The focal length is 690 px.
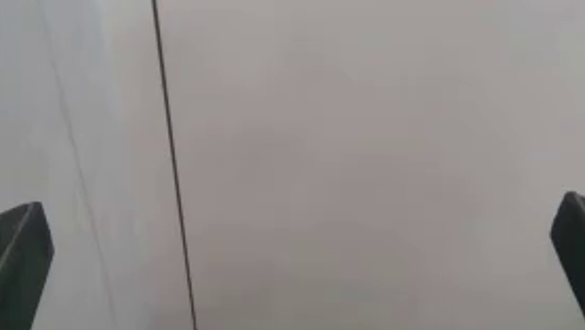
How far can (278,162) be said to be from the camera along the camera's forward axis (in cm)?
66.6

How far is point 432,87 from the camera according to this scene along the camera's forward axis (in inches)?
24.54

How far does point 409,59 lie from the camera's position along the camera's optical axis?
608 mm

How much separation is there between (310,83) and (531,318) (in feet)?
1.357

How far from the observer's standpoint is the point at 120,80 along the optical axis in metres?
0.612

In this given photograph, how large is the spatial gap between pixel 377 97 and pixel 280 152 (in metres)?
0.103

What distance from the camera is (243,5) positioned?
57.8cm

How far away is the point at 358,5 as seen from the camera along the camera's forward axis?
22.83 inches

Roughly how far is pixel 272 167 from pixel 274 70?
0.101 meters

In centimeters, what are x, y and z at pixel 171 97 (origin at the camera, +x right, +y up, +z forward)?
(-11.0, 5.9, 62.7)

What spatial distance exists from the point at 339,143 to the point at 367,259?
0.508 ft

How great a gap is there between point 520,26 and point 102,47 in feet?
1.136

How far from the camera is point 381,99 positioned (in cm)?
62.9

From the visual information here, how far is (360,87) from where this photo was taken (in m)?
0.621

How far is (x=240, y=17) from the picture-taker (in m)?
0.583

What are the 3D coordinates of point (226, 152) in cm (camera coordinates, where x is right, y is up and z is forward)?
(-6.4, 1.0, 65.6)

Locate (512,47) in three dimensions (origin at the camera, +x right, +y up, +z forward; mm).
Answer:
(184, 97, 604)

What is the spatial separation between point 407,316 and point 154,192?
1.102ft
